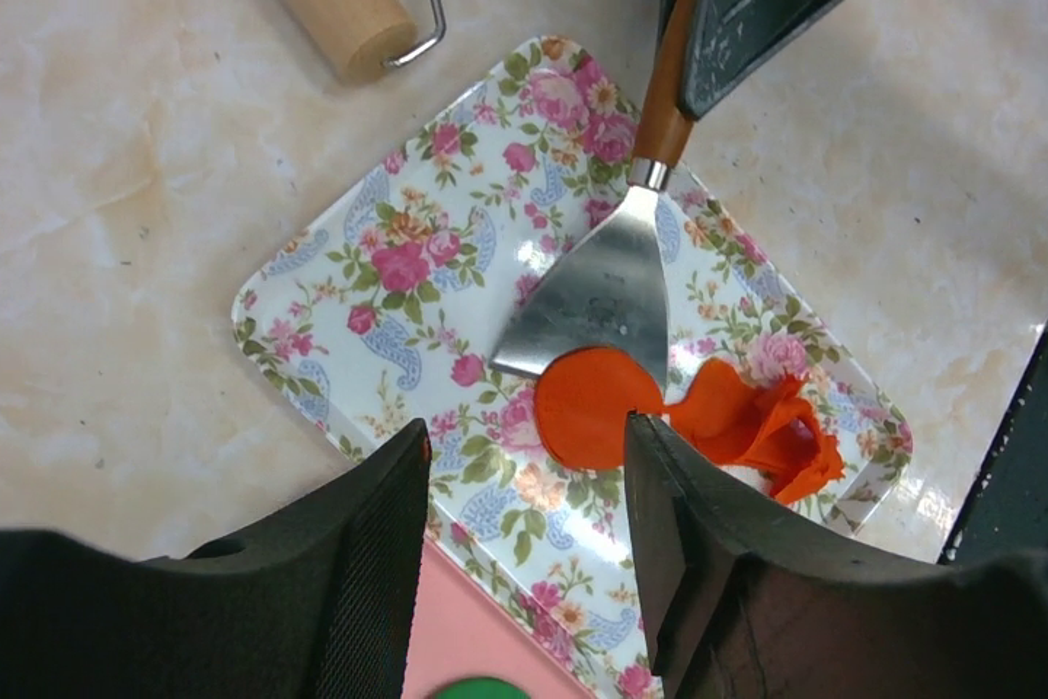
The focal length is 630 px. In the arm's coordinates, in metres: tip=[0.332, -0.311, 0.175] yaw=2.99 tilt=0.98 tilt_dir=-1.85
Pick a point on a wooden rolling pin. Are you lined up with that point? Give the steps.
Wooden rolling pin: at (364, 29)
Going straight down, the gripper lands at: (476, 422)
Offset right in the image ≈ -0.054 m
Offset up in the image ≈ 0.166 m
Image right, in the arm's axes = (cos(yaw), sin(yaw)) = (cos(2.99), sin(2.99)) = (-0.989, 0.151)
Image up, in the arm's axes = (-sin(yaw), cos(yaw)) = (-0.151, -0.989)
Move = offset right * image right + offset up * image up = -0.054 * (-0.989, 0.151) + 0.166 * (-0.151, -0.989) = (0.028, -0.172) m
Goal = tip + move = (0.332, -0.311) + (0.028, -0.172) = (0.360, -0.483) m
Distance to move = sqrt(0.028^2 + (-0.172)^2) = 0.174 m
Lined up (within 0.02 m)? 0.174 >= 0.02, so no
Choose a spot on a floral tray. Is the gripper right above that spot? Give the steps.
Floral tray: at (373, 309)
Going straight down, the gripper lands at: (476, 422)
Offset right in the image ≈ -0.048 m
Offset up in the image ≈ 0.052 m
Image right, in the arm's axes = (cos(yaw), sin(yaw)) = (cos(2.99), sin(2.99)) = (-0.989, 0.151)
Image up, in the arm's axes = (-sin(yaw), cos(yaw)) = (-0.151, -0.989)
Move = offset right * image right + offset up * image up = -0.048 * (-0.989, 0.151) + 0.052 * (-0.151, -0.989) = (0.040, -0.059) m
Goal = tip + move = (0.332, -0.311) + (0.040, -0.059) = (0.372, -0.370) m
Distance to move = sqrt(0.040^2 + (-0.059)^2) = 0.071 m
Lined up (within 0.02 m)? 0.071 >= 0.02, so no
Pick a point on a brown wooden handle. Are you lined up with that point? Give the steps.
Brown wooden handle: at (664, 130)
Going straight down, the gripper lands at: (476, 422)
Offset right in the image ≈ 0.076 m
Offset up in the image ≈ 0.129 m
Image right, in the arm's axes = (cos(yaw), sin(yaw)) = (cos(2.99), sin(2.99)) = (-0.989, 0.151)
Image up, in the arm's axes = (-sin(yaw), cos(yaw)) = (-0.151, -0.989)
Move = offset right * image right + offset up * image up = 0.076 * (-0.989, 0.151) + 0.129 * (-0.151, -0.989) = (-0.095, -0.116) m
Goal = tip + move = (0.332, -0.311) + (-0.095, -0.116) = (0.237, -0.427) m
Distance to move = sqrt((-0.095)^2 + (-0.116)^2) = 0.150 m
Lined up (within 0.02 m)? 0.150 >= 0.02, so no
